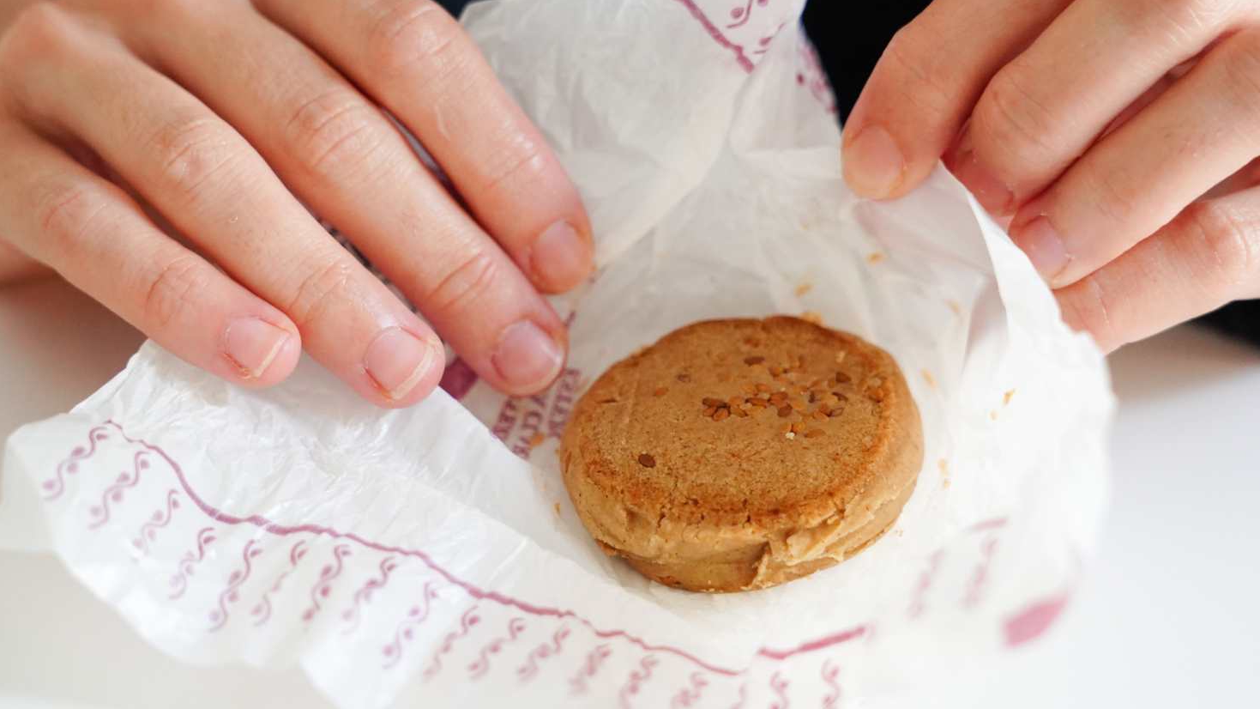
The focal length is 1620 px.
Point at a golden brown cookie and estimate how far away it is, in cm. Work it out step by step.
Pixel: (744, 452)
Opposite edges: (565, 481), (920, 425)
Apparent size = √((920 − 565)² + (481 − 425)²) = 359 px
Actual size ≈ 5.4 cm
Depth = focal length × actual size ÷ apparent size = 1620 × 5.4 ÷ 359 = 24.4 cm
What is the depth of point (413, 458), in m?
0.25
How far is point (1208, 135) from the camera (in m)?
0.23
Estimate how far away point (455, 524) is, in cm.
23.4
